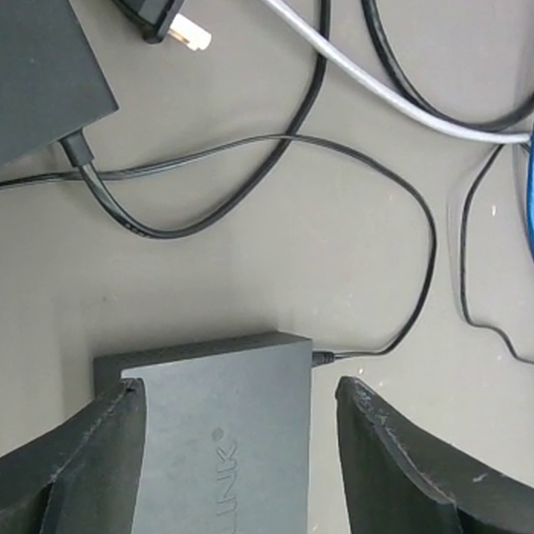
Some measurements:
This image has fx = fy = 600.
If the hand sits mid-frame, which side of it, left or right, has less room to spare because of the plug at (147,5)? Left
To get the plug out of the picture by the shortest sideways route, do I slide it right or left? Left
